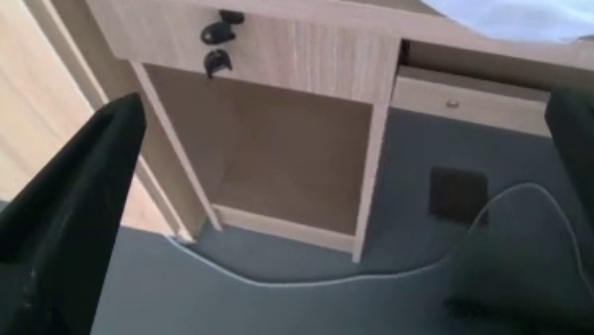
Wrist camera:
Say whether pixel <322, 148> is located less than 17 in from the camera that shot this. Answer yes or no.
No

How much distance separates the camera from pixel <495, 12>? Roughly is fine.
14 in

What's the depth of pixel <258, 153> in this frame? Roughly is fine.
39 in

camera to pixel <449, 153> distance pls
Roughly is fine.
44 in

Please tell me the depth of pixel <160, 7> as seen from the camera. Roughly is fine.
18 in

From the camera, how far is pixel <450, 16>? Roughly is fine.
14 in

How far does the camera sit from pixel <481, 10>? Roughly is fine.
14 in

